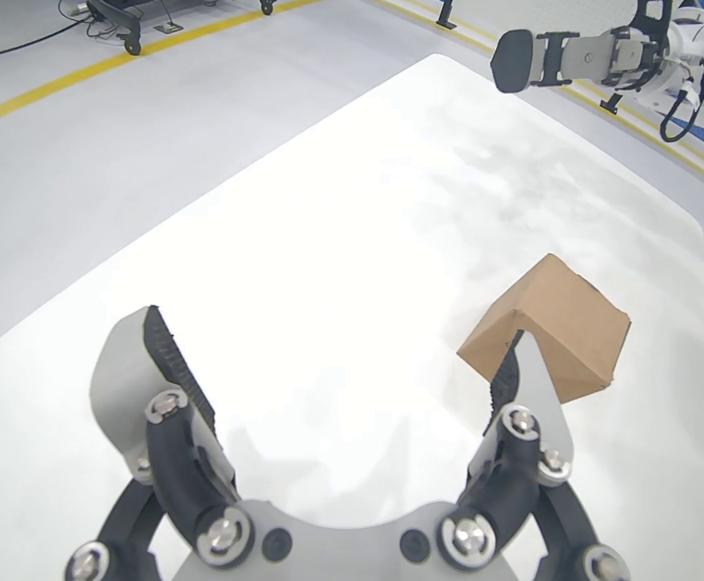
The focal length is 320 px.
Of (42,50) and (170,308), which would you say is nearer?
(170,308)

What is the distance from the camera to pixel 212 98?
1490 millimetres

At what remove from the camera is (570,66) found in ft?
0.975

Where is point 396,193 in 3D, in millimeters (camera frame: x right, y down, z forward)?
(52, -113, 387)

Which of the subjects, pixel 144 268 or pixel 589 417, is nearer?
pixel 144 268

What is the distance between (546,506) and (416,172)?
15.87 inches

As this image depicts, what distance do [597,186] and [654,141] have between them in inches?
108.29

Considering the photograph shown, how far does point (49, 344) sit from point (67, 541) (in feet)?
0.416

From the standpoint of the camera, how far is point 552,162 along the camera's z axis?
0.524 metres

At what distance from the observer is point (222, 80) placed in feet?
5.224

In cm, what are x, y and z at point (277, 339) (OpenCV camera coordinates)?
(-5.8, 3.9, 25.1)

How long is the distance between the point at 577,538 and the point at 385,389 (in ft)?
0.620

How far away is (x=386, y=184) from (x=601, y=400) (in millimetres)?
320

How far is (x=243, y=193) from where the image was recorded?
328 millimetres

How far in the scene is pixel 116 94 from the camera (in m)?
1.383

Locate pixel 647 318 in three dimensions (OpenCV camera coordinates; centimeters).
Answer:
(36.5, 3.3, 37.9)

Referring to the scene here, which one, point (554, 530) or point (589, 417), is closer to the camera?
point (554, 530)

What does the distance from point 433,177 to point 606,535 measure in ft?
1.320

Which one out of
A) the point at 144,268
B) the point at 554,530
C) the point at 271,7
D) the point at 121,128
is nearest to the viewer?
the point at 554,530

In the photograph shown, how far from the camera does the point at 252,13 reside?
209.0cm

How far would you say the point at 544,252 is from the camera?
0.395 metres

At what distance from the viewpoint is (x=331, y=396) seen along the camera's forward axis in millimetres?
236

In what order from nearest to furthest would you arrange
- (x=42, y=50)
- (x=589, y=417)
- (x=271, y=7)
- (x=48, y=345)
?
1. (x=48, y=345)
2. (x=589, y=417)
3. (x=42, y=50)
4. (x=271, y=7)
